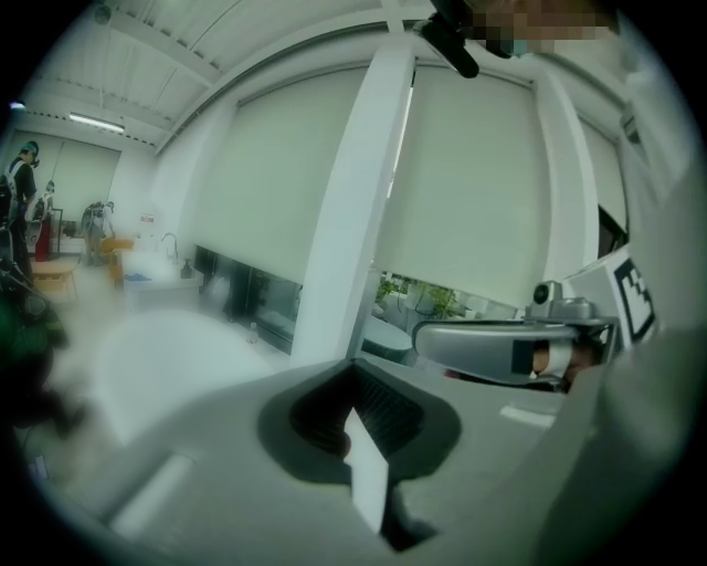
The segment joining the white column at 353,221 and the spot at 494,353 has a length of 59 cm.
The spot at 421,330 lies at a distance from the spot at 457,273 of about 64 cm.
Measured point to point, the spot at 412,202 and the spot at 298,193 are 60 cm apart.
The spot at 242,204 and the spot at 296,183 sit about 49 cm from each other.
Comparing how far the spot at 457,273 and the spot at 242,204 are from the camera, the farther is the spot at 242,204.
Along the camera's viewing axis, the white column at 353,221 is 60 cm out.
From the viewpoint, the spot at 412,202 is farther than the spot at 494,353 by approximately 59 cm.
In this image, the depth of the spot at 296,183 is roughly 84 cm.
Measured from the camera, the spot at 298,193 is 83 cm away.
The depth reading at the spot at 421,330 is 11 cm.
